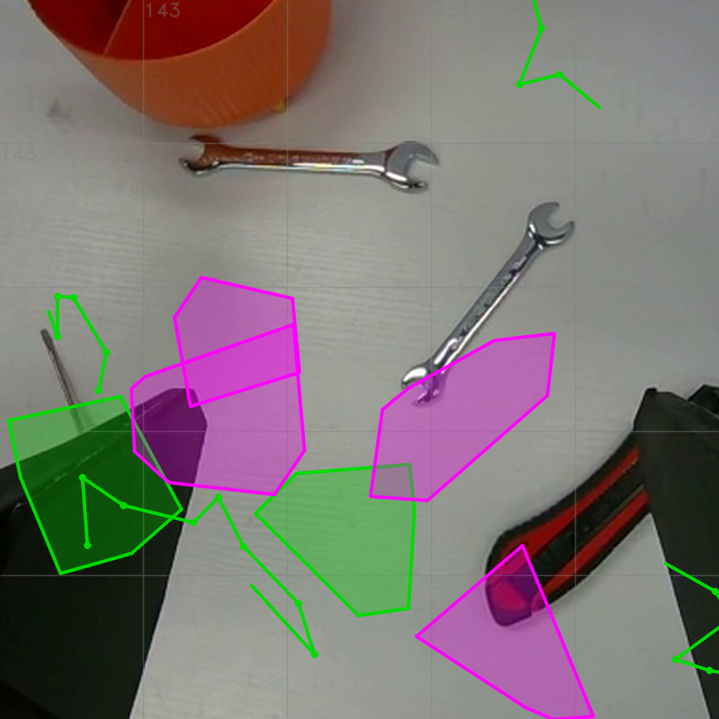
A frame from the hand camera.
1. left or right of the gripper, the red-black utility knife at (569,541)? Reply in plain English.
Looks like right.
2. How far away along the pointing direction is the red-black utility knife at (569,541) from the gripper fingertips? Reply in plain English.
6.5 centimeters along the approach axis.
